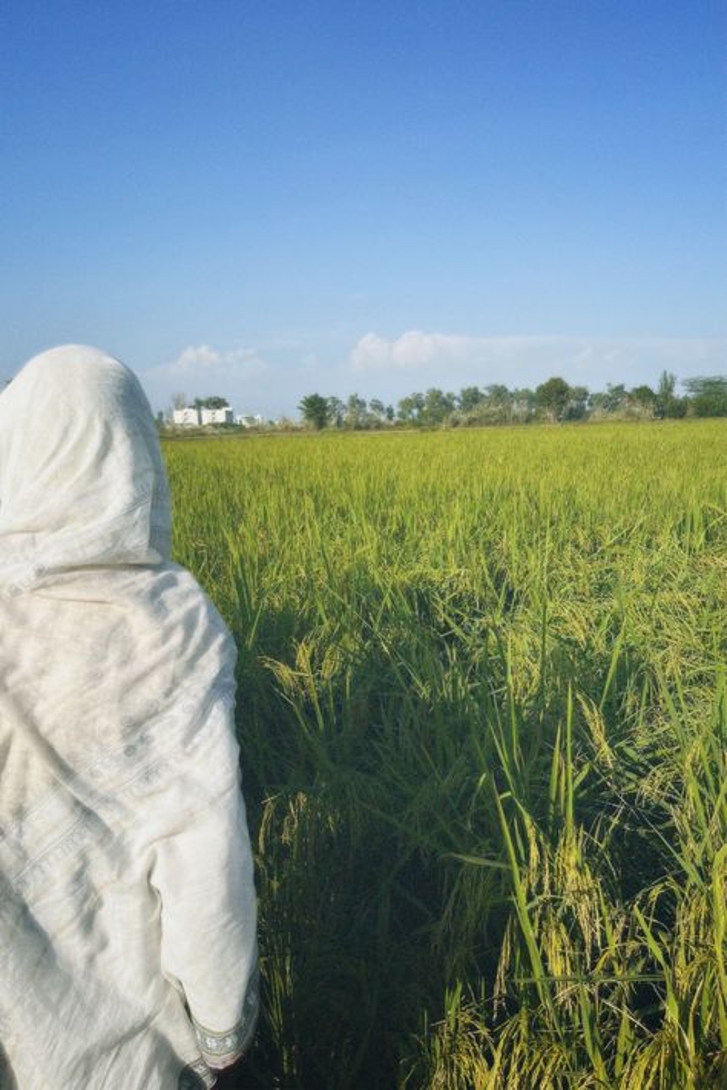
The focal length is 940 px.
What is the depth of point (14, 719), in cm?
104.7
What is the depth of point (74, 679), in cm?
106.2
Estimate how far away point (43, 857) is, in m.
1.051
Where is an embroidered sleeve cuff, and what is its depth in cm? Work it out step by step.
Position in the image: (232, 1037)
Endpoints: (207, 1064), (258, 965)
Size in the image = √((258 − 207)² + (1064 − 965)²) = 111 px
True size ≈ 13.0 cm
Depth = focal length × true size / size in the image = 940 × 13.0 / 111 = 110.1 cm
